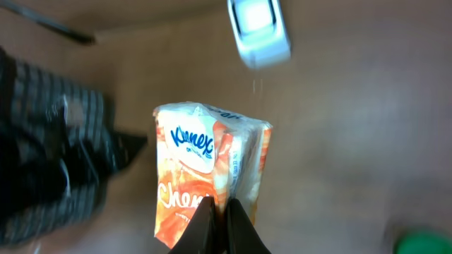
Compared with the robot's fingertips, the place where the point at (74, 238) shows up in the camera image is lower.
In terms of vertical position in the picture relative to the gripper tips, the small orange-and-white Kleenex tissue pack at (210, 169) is further up.
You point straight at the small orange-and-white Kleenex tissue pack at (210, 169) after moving 0.5 cm to the left and 1.8 cm up.
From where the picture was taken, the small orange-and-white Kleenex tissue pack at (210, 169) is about 9.0 cm away.
